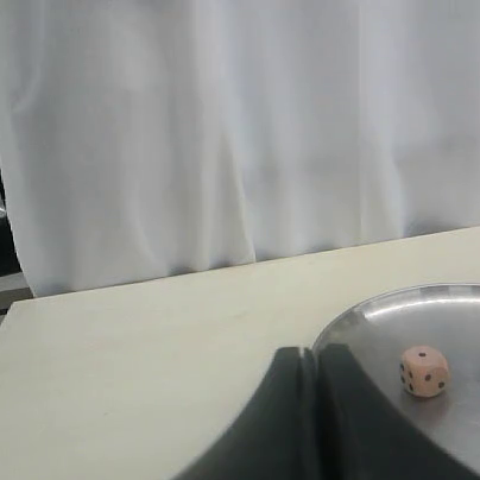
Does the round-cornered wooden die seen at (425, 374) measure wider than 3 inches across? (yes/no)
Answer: no
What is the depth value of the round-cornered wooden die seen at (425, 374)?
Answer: 426 millimeters
